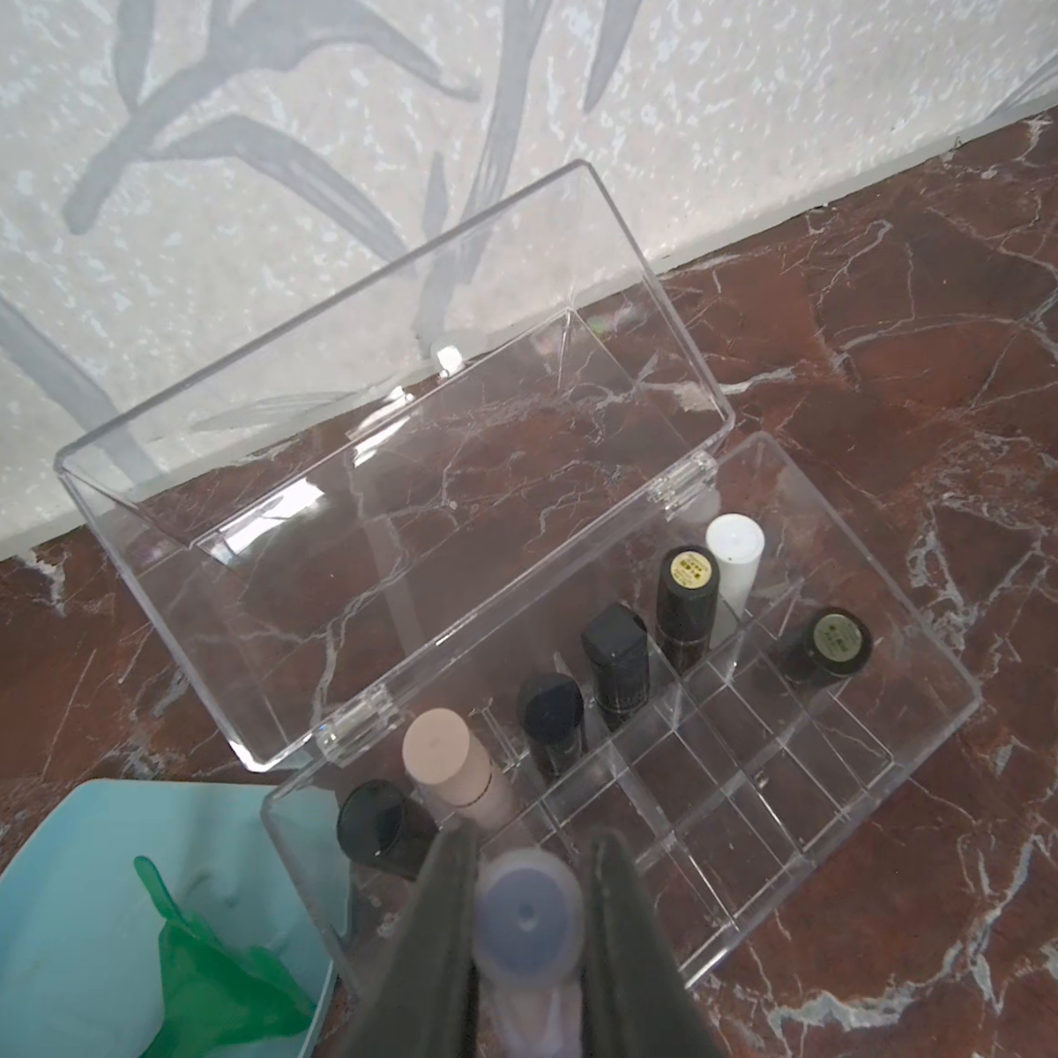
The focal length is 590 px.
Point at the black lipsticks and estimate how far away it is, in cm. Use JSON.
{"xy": [614, 659], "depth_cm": 18.0}
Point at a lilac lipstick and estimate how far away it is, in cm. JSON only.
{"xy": [529, 914], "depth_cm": 7.9}
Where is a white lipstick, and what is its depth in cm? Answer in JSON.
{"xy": [732, 560], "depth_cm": 19.7}
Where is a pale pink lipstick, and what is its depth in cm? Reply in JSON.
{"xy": [450, 759], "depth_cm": 15.7}
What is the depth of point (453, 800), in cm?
16.7
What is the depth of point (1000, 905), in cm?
19.6
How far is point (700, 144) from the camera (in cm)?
39.2
